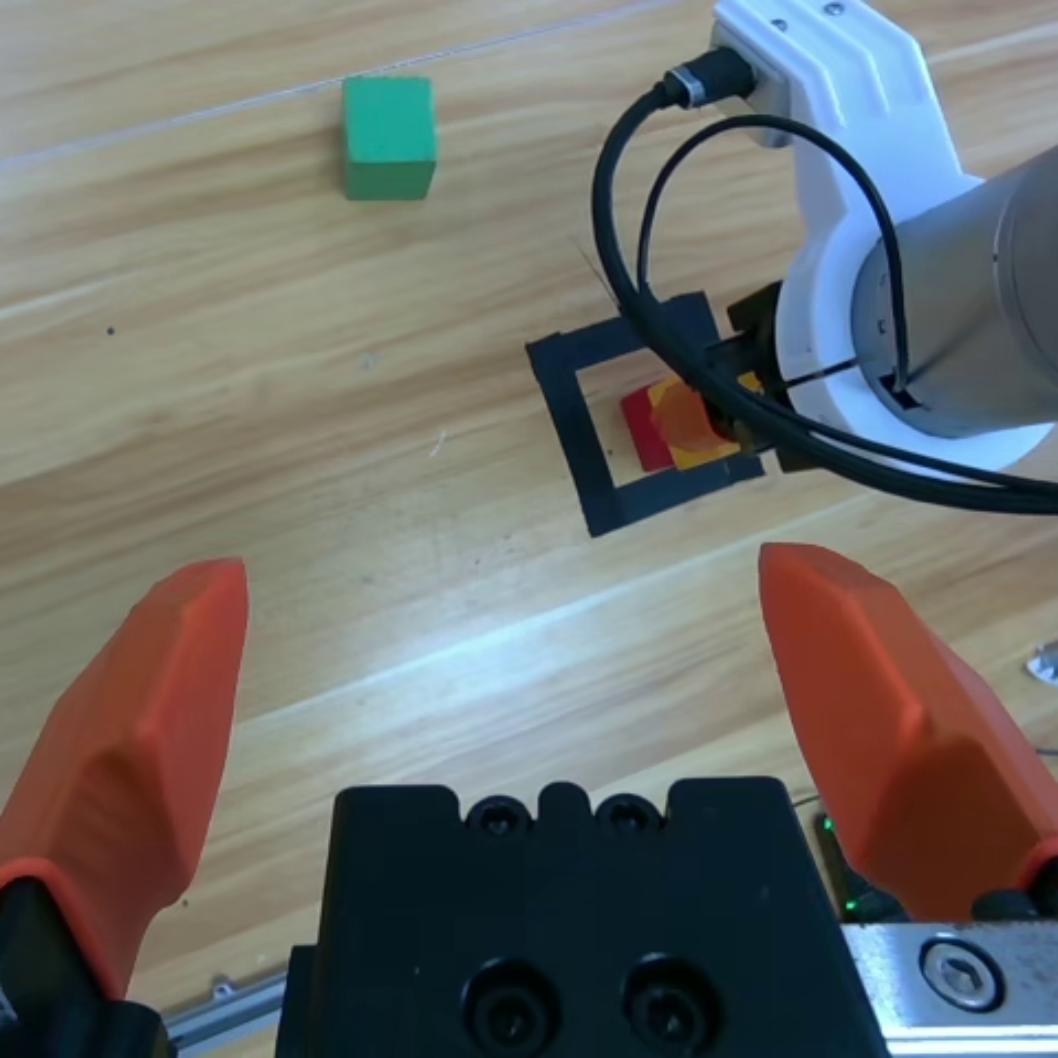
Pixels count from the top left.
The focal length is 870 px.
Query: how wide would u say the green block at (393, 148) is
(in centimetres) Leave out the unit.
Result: 4.1
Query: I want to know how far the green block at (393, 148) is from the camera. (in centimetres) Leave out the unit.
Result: 38.9
